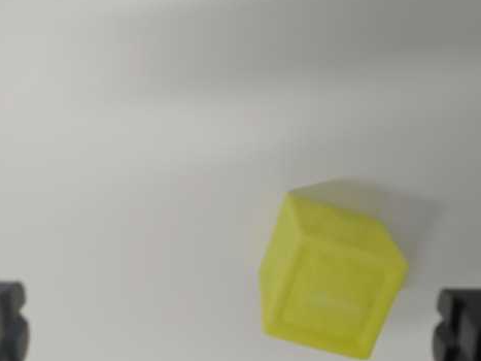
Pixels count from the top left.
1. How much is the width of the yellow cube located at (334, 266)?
7.1 centimetres
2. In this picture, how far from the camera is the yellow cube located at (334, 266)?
24.5 centimetres
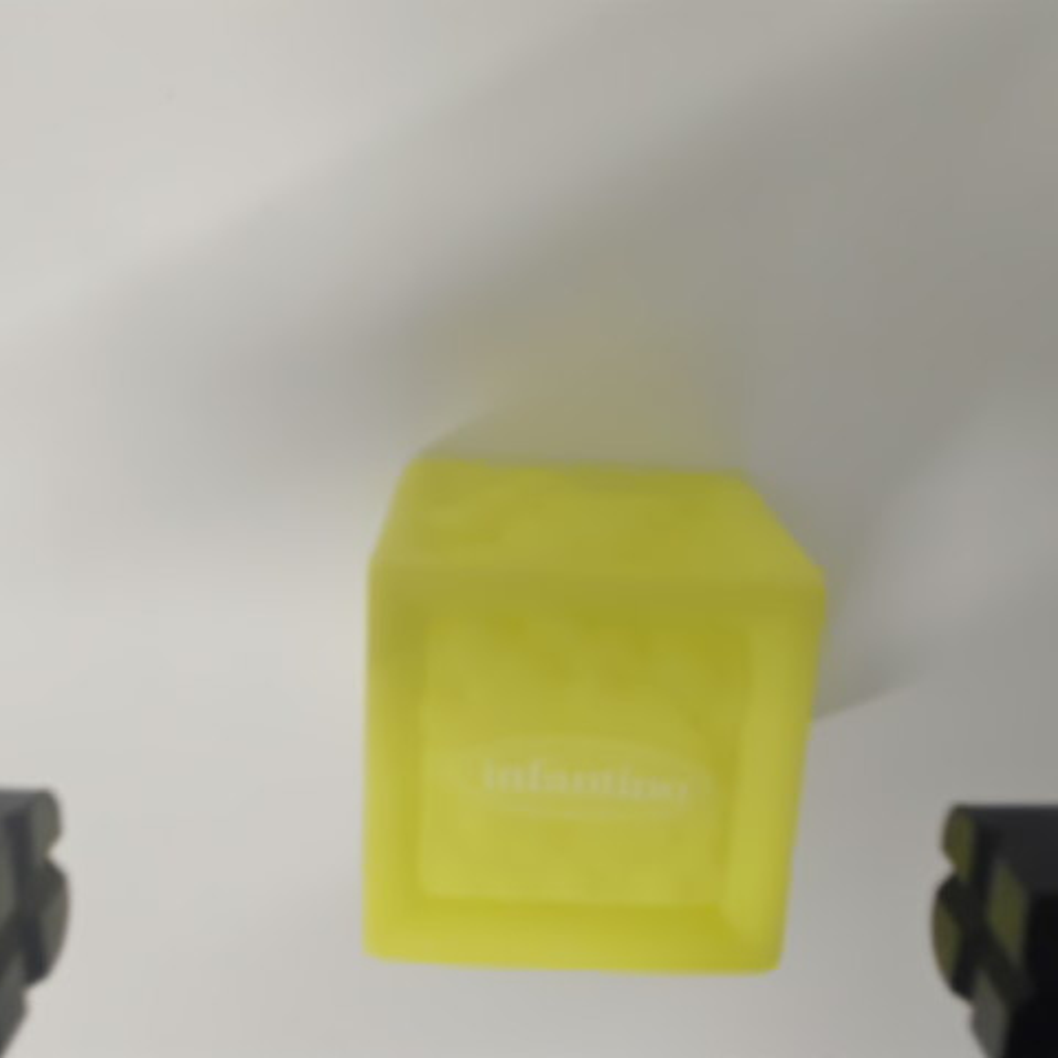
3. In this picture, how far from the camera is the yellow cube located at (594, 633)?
13.6 centimetres
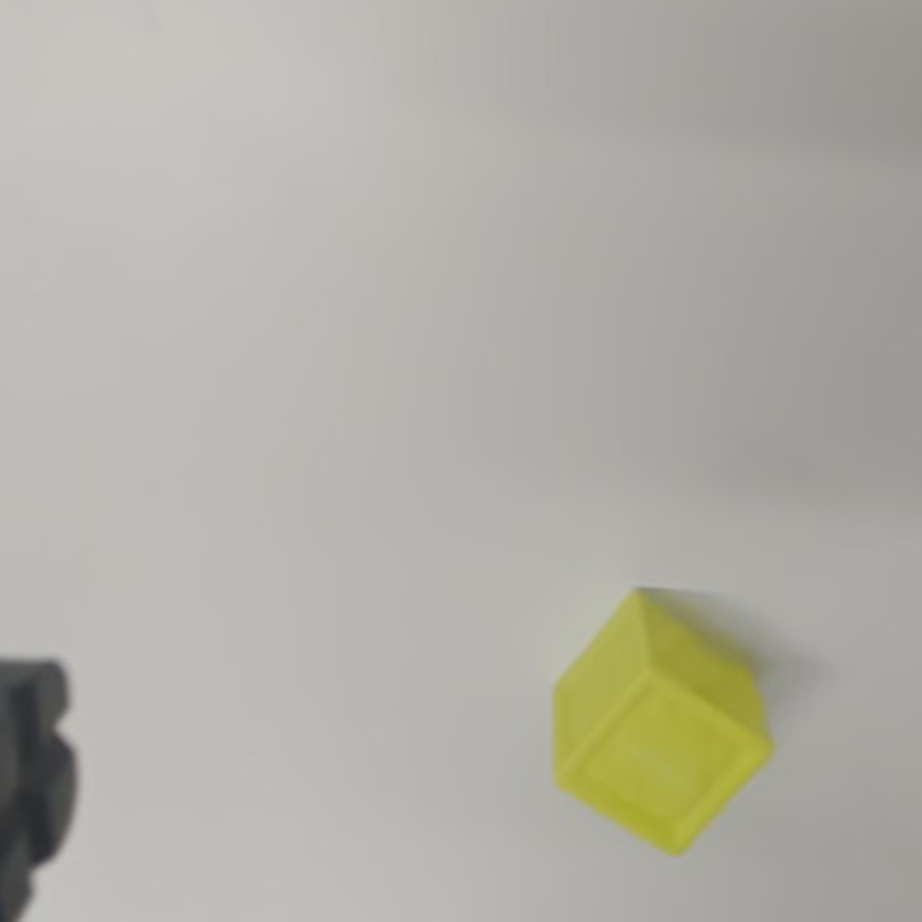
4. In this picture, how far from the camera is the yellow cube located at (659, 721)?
39.6 centimetres
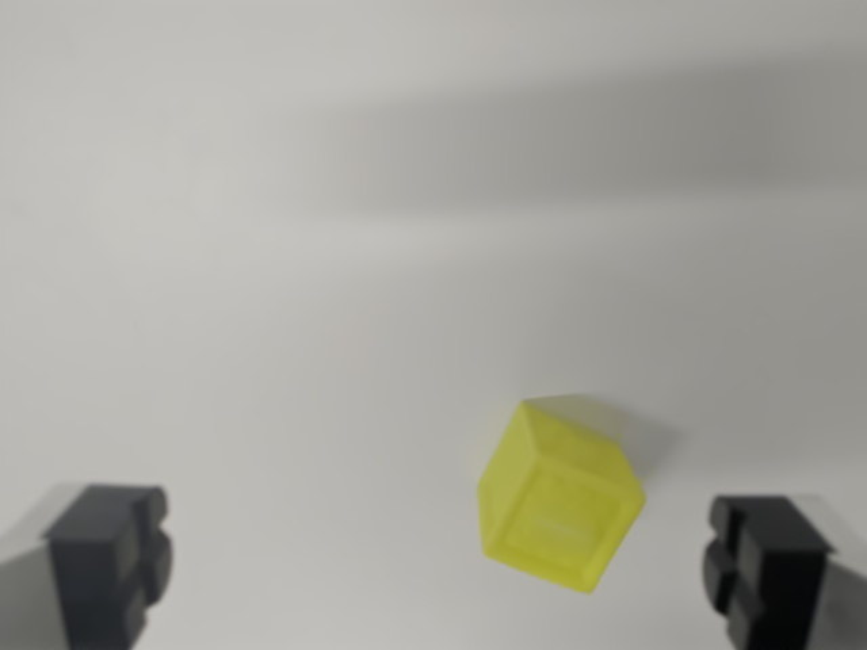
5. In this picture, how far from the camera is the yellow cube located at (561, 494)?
30.0 centimetres
